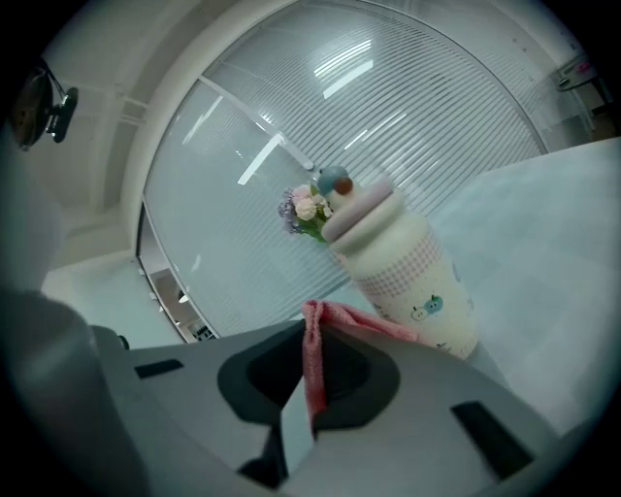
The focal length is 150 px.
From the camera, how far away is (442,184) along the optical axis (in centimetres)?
36.0

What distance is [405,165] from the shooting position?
0.383 m

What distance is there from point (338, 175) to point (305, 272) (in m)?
0.474

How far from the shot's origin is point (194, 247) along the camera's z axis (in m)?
0.687

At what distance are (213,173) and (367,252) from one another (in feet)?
2.547

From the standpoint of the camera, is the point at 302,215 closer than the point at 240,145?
Yes

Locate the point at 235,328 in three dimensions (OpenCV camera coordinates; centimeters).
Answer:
(-46.7, 48.0, 73.3)

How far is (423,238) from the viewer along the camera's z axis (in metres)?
0.079

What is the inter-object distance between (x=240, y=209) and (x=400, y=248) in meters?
0.623

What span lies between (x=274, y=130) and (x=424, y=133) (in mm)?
527

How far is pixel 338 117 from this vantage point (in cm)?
40.0

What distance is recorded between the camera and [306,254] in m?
0.525

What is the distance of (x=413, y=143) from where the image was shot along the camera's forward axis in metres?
0.358

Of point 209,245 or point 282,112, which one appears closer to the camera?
point 282,112

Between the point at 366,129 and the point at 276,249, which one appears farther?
the point at 276,249

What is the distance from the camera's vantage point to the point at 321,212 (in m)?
0.298

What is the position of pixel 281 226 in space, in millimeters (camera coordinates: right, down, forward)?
(-121, -75, 527)

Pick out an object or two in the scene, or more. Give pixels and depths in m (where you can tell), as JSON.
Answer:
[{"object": "pink cloth", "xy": [313, 340], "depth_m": 0.090}, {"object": "drink container", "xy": [403, 267]}]
